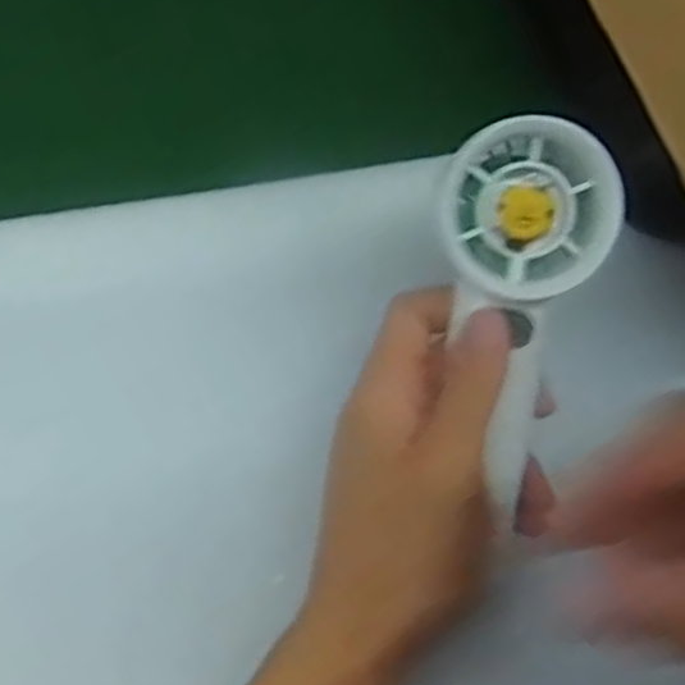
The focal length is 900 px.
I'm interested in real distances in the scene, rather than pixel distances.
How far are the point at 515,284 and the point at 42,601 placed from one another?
238mm

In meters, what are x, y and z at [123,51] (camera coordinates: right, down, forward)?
(-0.192, -0.253, 0.802)

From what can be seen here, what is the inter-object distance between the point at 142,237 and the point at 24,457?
0.107 metres

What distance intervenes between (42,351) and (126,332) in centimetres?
3.6

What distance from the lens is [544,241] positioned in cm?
29.6

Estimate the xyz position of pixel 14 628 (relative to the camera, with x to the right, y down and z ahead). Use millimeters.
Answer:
(-138, 120, 370)

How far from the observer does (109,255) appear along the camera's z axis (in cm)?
38.7

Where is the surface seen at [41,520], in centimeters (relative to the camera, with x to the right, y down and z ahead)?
(-12.9, 7.7, 38.1)

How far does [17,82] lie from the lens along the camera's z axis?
32.68 inches

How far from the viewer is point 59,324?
387mm

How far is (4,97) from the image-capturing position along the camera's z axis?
835 mm

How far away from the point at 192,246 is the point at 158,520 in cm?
12.0

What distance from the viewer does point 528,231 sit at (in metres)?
0.296

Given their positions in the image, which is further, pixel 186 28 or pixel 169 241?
pixel 186 28

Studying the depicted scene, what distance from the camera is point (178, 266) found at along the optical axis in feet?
1.264

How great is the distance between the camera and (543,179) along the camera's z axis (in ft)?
0.962

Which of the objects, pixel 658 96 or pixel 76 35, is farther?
pixel 76 35

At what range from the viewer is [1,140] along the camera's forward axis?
0.846m

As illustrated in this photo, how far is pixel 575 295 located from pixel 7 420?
0.831ft

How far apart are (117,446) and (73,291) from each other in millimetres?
69
